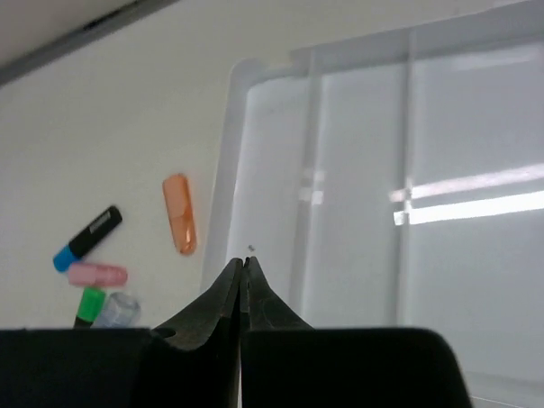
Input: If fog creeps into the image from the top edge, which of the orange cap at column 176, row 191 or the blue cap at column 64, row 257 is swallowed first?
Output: the orange cap
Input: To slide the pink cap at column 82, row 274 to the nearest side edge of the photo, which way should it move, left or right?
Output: left
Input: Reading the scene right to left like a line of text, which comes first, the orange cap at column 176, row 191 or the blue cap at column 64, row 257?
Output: the orange cap
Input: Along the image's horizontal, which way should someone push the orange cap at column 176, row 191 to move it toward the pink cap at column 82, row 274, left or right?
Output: left
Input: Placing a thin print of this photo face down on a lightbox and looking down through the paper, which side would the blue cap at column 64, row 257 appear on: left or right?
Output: right
